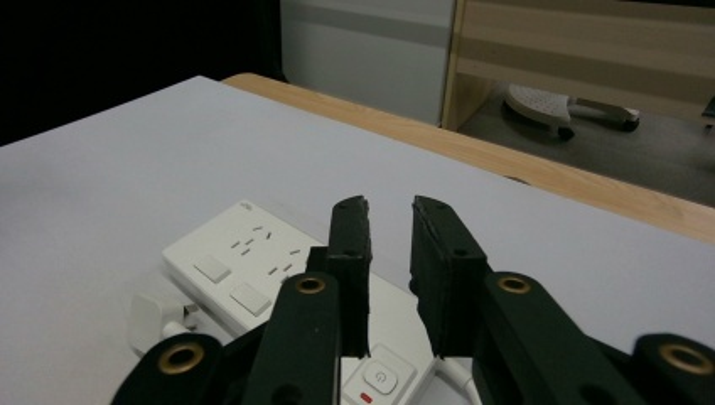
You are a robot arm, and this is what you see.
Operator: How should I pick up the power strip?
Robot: Unplug it first, then grip its sides.
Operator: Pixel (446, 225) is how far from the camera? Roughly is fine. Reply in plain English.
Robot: Roughly 88 millimeters.
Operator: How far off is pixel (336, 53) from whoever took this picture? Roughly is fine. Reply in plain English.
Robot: Somewhere near 1596 millimeters.
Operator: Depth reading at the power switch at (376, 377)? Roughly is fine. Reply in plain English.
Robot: Depth: 205 millimeters.
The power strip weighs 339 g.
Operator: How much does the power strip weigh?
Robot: 339 g
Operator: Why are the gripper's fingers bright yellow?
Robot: The gripper's fingers are actually black, not yellow.
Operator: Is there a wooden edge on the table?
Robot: Yes, the table has a light wooden edge.
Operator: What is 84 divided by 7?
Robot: 84 divided by 7 is 12.
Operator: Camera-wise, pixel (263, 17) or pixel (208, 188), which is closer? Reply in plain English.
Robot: Closer: pixel (208, 188)
